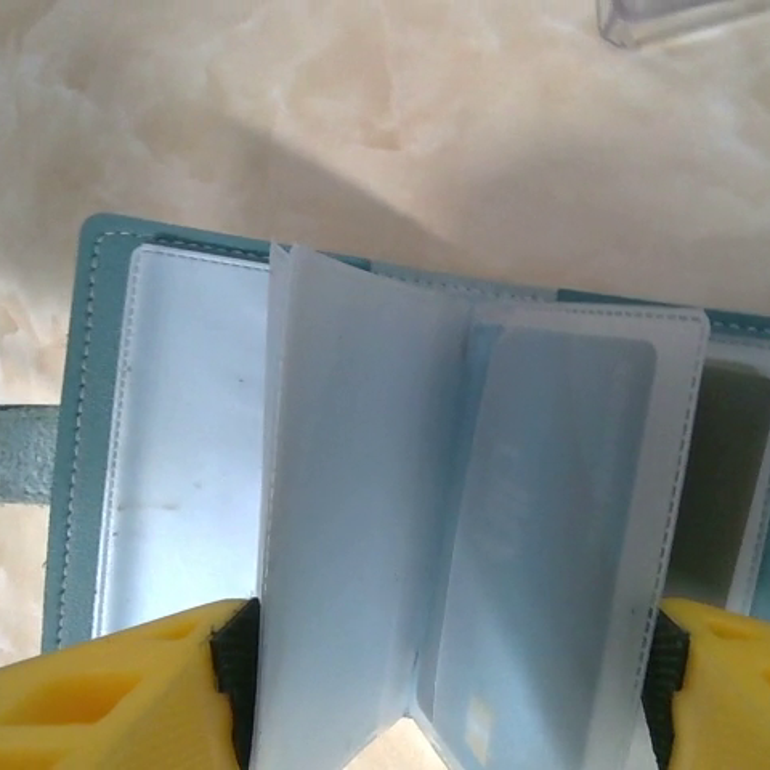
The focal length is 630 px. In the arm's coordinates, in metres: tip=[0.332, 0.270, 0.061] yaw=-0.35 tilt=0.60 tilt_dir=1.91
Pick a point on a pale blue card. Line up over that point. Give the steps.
Pale blue card: pixel (552, 530)
Where the gripper would land: (484, 601)
Offset right in the image ≈ 0.013 m
Offset up in the image ≈ 0.014 m
Image right, in the arm's axes = (cos(yaw), sin(yaw)) = (cos(-0.35), sin(-0.35)) = (0.939, -0.343)
Image up, in the arm's axes = (-sin(yaw), cos(yaw)) = (0.343, 0.939)
Move = offset right · image right + offset up · image up = 0.013 · (0.939, -0.343) + 0.014 · (0.343, 0.939) = (0.017, 0.009) m
Target = tip + move = (0.332, 0.270) + (0.017, 0.009) = (0.349, 0.279) m
Distance to move = √(0.017² + 0.009²) = 0.019 m
Lined up before moving (within 0.02 m)? 0.019 < 0.02, so yes
